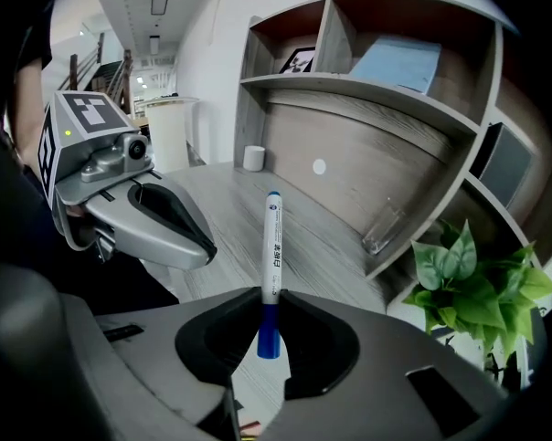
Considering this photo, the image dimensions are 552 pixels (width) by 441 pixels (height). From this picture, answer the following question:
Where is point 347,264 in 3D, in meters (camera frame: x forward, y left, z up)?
(0.290, -0.164, -0.101)

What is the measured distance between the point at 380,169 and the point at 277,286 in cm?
36.2

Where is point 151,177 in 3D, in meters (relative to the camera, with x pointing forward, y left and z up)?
(0.103, 0.122, 0.042)

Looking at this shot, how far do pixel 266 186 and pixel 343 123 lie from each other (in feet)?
1.01

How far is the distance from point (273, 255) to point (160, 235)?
9.1 cm

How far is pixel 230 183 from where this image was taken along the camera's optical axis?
44.8cm

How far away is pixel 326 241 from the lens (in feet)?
1.09

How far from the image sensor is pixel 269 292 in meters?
0.11

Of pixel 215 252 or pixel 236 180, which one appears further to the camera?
pixel 236 180

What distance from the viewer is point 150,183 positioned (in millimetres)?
97

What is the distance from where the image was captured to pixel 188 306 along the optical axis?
61 mm

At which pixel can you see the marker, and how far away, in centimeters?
(272, 245), 12.4 centimeters

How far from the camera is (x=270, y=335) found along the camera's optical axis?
0.09 meters

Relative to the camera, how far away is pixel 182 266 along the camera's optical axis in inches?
3.49

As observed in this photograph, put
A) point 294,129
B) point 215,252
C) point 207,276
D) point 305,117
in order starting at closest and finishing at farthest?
point 215,252
point 207,276
point 305,117
point 294,129

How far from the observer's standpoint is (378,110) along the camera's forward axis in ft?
0.72

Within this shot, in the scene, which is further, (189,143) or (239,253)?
(189,143)

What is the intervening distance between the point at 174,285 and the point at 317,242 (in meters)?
0.31
